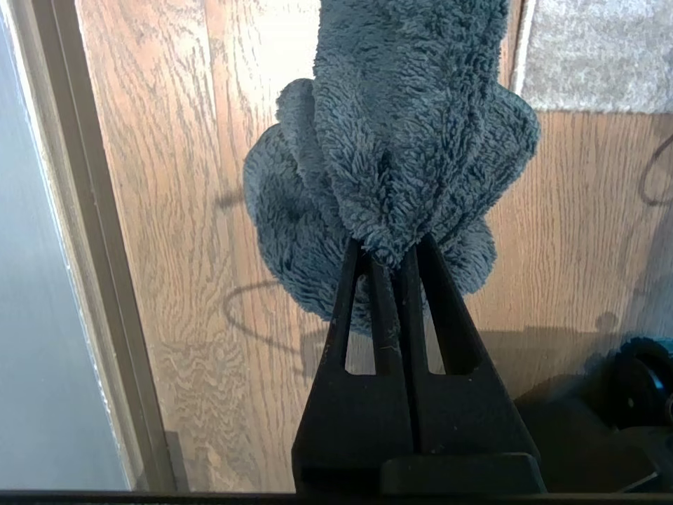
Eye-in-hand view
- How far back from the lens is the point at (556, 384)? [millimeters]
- The point at (556, 384) sits about 594 millimeters away.
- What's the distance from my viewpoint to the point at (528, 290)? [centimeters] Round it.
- Roughly 54 centimeters.
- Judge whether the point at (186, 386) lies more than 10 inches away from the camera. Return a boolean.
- true
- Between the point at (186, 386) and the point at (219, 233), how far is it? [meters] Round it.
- Best guess: 0.23 meters.
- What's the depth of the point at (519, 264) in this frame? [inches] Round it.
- Maybe 21 inches.
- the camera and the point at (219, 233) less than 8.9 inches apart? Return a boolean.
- false
